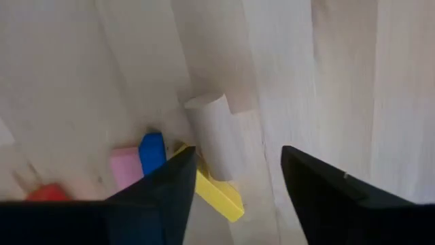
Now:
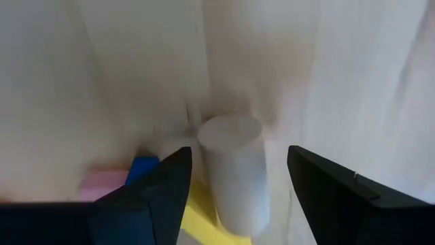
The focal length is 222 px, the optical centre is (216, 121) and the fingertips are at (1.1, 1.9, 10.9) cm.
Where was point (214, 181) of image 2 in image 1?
[199, 135]
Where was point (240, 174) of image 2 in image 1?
[217, 130]
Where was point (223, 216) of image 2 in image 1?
[211, 164]
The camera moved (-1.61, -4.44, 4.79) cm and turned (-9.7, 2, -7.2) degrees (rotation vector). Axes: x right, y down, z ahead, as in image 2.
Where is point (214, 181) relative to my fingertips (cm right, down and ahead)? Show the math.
In image 1: (199, 135)
Lens distortion: small
Corrected for the turn = (199, 135) rotated by (9.7, -2, 7.2) degrees = (192, 95)
Shift in y = 95 - 181 = -86 px
Pixels from centre = 95 - 121 = -26 px
Depth = (focal length × move down - pixels from centre × move ahead) / shift = (222 × (-4.44) - (-26) × 4.79) / (-86) = (-985.68 - (-124.54)) / (-86) = -861.14 / (-86) = 10.0 cm
Right of the camera = (x - centre x) × depth / focal length = (214 - 216) × 10.0 / 222 = -0.1 cm
Down from the camera = (y - centre y) × depth / focal length = (181 - 121) × 10.0 / 222 = 2.7 cm
From the fingertips = (right, down, depth) - fingertips = (-0.1, 2.7, 10.0) - (1.1, 1.9, 10.9) = (-1.2, 0.8, -0.9) cm
Between the fingers? yes
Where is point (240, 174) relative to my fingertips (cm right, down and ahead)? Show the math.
In image 1: (217, 130)
Lens distortion: small
Corrected for the turn = (217, 130) rotated by (9.7, -2, 7.2) degrees = (210, 92)
Shift in y = 92 - 174 = -82 px
Pixels from centre = 92 - 121 = -29 px
Depth = (focal length × move down - pixels from centre × move ahead) / shift = (222 × (-4.44) - (-29) × 4.79) / (-82) = (-985.68 - (-138.91)) / (-82) = -846.77 / (-82) = 10.3 cm
Right of the camera = (x - centre x) × depth / focal length = (240 - 216) × 10.3 / 222 = 1.1 cm
Down from the camera = (y - centre y) × depth / focal length = (174 - 121) × 10.3 / 222 = 2.5 cm
From the fingertips = (right, down, depth) - fingertips = (1.1, 2.5, 10.3) - (1.1, 1.9, 10.9) = (0.0, 0.6, -0.6) cm
Between the fingers? yes
